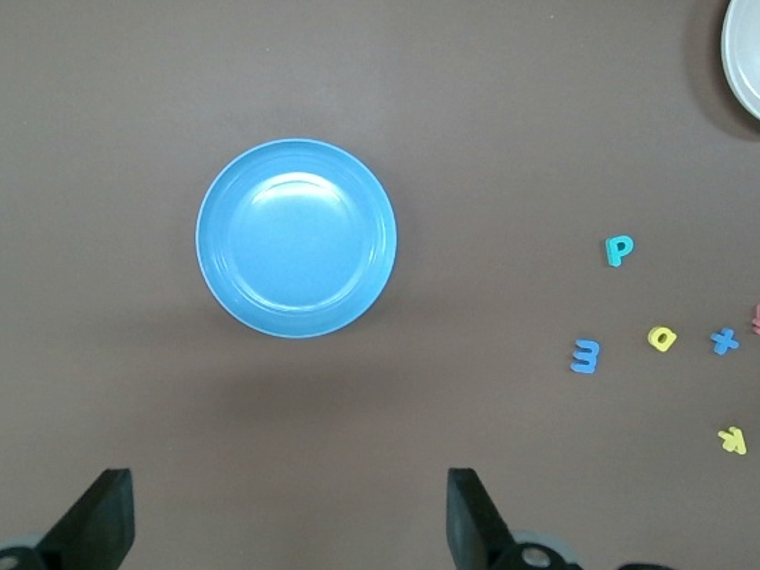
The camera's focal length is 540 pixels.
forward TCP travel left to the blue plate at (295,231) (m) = 0.387
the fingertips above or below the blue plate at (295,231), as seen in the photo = below
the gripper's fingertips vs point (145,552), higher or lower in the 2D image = higher
